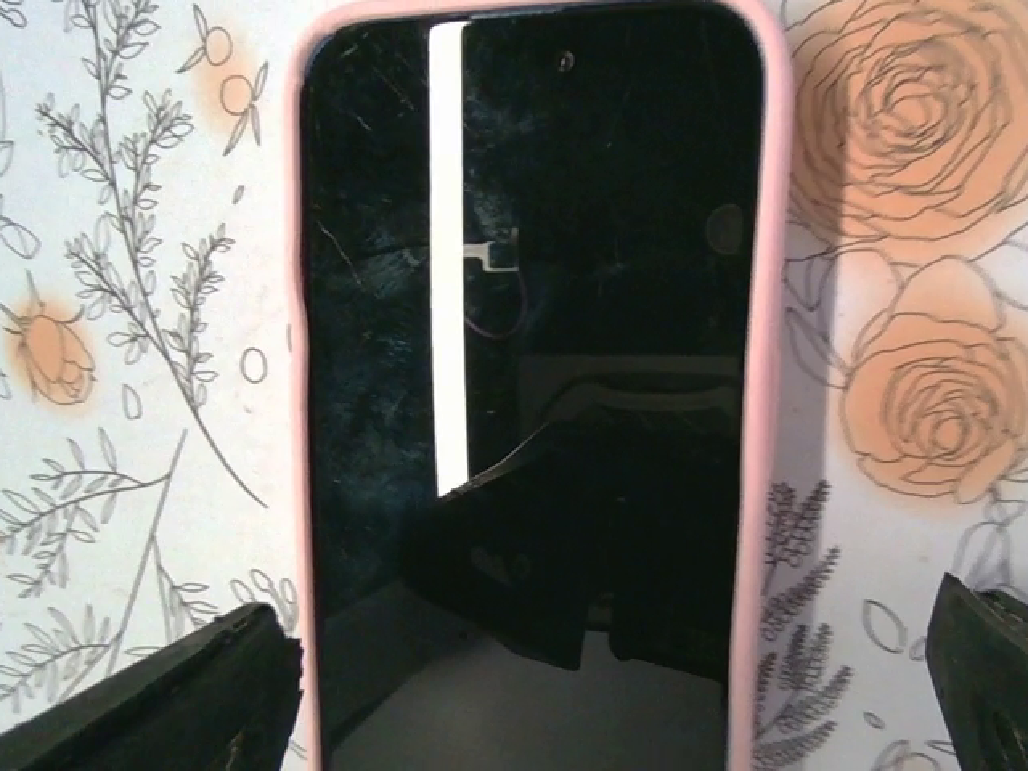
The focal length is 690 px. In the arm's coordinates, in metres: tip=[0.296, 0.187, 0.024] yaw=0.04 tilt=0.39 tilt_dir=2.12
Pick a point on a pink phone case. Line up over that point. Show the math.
Pink phone case: at (771, 55)
Going straight down, the gripper lands at: (639, 608)
Error right in the picture ≈ 0.019 m
Error up in the picture ≈ 0.078 m
Picture right, in the arm's axes = (cos(yaw), sin(yaw)) = (cos(0.04), sin(0.04)) = (0.999, 0.040)
Picture up, in the arm's axes = (-sin(yaw), cos(yaw)) = (-0.040, 0.999)
Move = error right · picture right + error up · picture up = 0.019 · (0.999, 0.040) + 0.078 · (-0.040, 0.999) = (0.016, 0.079) m
Target = tip + move = (0.296, 0.187) + (0.016, 0.079) = (0.312, 0.266) m
Distance to move = √(0.016² + 0.079²) = 0.081 m
Lined up before moving (within 0.02 m)? 0.081 ≥ 0.02, so no
